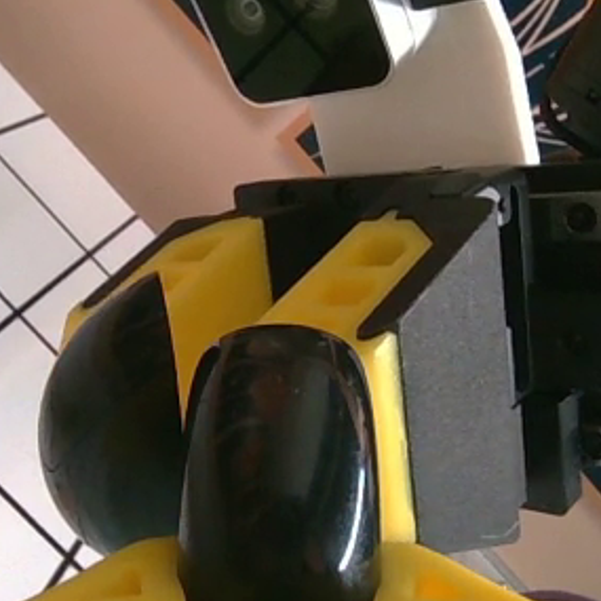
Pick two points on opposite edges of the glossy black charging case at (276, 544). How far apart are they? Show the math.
Physical size ~ 1.8 cm
Opposite edges: (180, 544), (380, 544)
Size in pixels = 380 - 180 = 200 px
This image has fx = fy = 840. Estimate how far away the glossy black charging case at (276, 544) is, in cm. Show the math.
Distance from the camera = focal length * physical size / size in pixels = 840 * 1.8 / 200 = 7.6 cm
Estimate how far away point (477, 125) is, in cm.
17.4
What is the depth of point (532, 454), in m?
0.163
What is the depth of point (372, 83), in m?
0.165
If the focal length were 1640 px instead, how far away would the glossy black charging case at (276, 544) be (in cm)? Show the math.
Distance from the camera = focal length * physical size / size in pixels = 1640 * 1.8 / 200 = 14.8 cm
